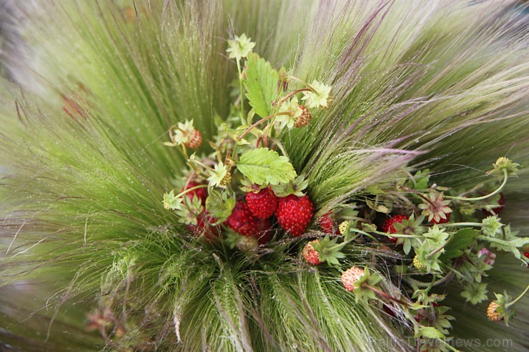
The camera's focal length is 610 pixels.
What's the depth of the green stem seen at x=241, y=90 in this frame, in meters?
The green stem seen at x=241, y=90 sits about 0.212 meters away.
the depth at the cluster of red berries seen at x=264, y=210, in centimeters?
That's 20.8 centimeters.
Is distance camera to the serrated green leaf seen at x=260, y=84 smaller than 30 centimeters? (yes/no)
Yes.
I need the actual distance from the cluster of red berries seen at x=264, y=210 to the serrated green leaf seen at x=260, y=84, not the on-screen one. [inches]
Roughly 1.7 inches in a straight line.
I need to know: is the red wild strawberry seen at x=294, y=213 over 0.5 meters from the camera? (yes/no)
No.
